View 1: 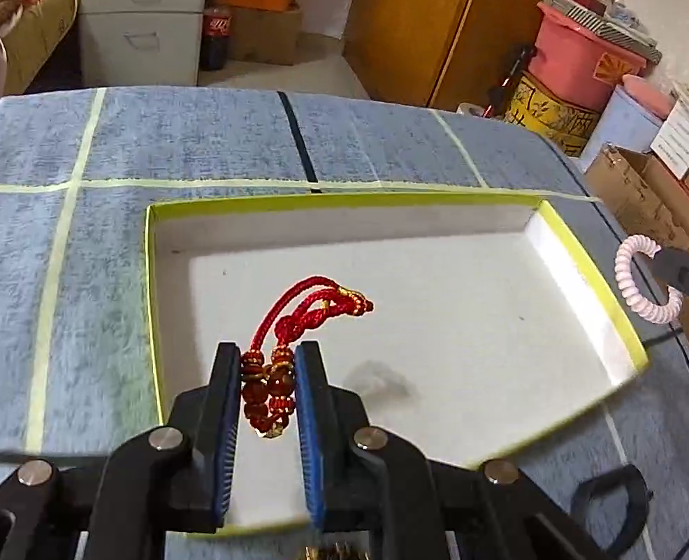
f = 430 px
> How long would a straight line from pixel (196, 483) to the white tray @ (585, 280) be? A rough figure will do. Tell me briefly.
The distance is about 11 inches.
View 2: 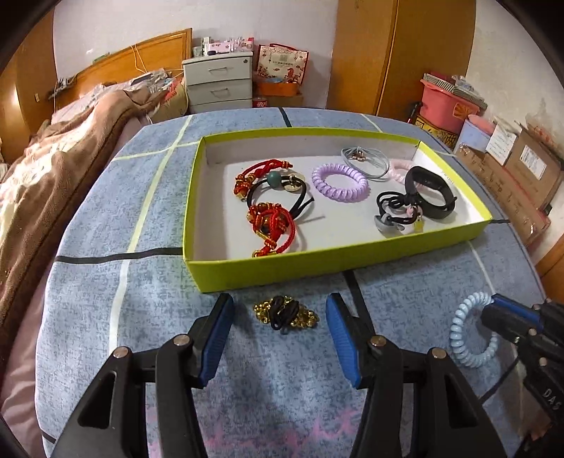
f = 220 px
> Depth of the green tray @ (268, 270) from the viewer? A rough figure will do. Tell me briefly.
4 inches or so.
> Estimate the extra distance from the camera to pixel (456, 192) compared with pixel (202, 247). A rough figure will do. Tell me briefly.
Pixel (456, 192) is farther by 2 inches.
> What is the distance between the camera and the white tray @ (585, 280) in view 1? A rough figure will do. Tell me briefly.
Estimated at 11 inches.
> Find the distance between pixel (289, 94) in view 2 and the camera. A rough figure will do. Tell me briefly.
Close to 50 inches.
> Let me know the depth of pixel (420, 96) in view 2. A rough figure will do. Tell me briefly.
Around 29 inches.
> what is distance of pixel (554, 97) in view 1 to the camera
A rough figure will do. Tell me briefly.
Roughly 38 inches from the viewpoint.
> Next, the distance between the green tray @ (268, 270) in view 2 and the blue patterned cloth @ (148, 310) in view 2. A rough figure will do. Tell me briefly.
Straight line: 3 inches.
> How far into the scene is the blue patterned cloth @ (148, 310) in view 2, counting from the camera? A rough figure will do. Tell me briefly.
It's roughly 4 inches from the lens.
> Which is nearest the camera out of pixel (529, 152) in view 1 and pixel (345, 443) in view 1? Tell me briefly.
The closer one is pixel (345, 443) in view 1.
